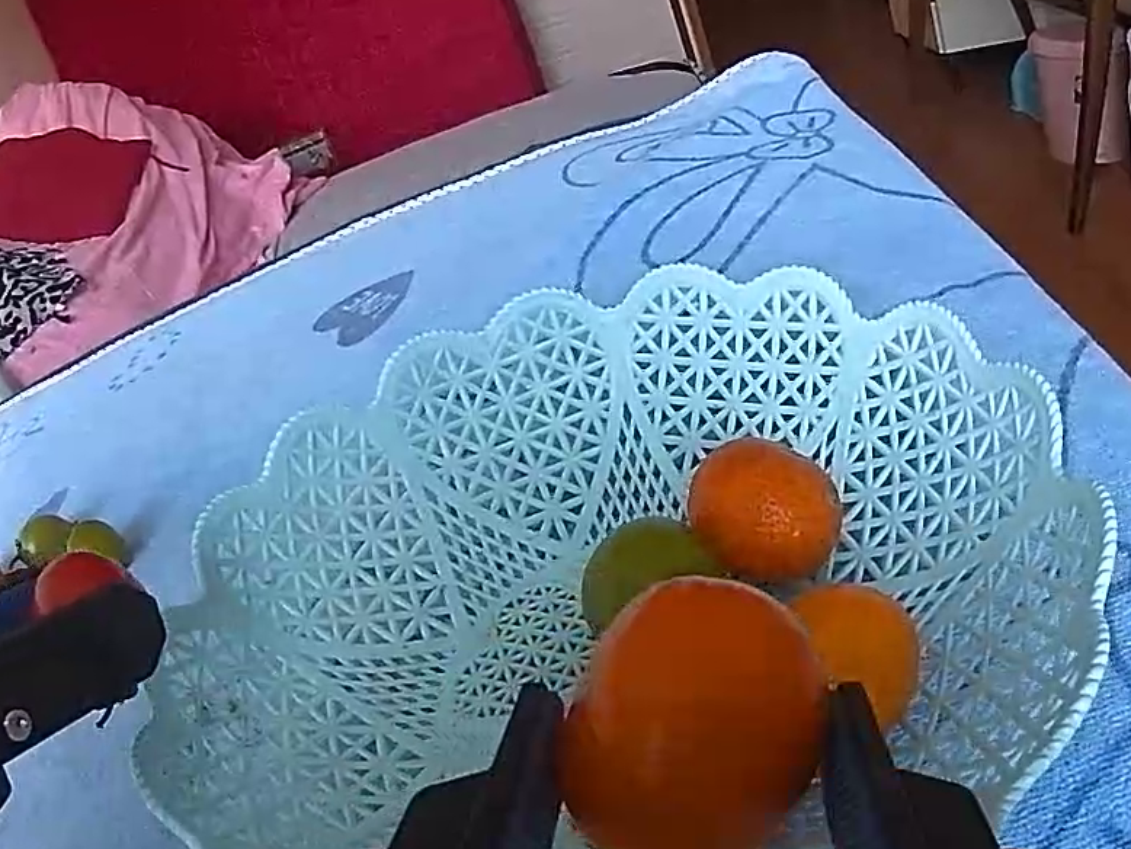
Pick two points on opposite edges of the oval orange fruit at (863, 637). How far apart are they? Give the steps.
Real size ≈ 3.1 cm
Edges: (836, 584), (903, 716)
Size in pixels = sqrt((903 - 836)^2 + (716 - 584)^2) = 148 px
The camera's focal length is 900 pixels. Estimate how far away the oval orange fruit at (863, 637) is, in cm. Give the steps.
Depth = focal length * real size / size in pixels = 900 * 3.1 / 148 = 18.9 cm
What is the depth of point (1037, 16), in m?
2.419
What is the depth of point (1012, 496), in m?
0.188
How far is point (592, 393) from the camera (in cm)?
27.7
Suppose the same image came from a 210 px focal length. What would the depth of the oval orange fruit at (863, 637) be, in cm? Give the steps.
Depth = focal length * real size / size in pixels = 210 * 3.1 / 148 = 4.4 cm
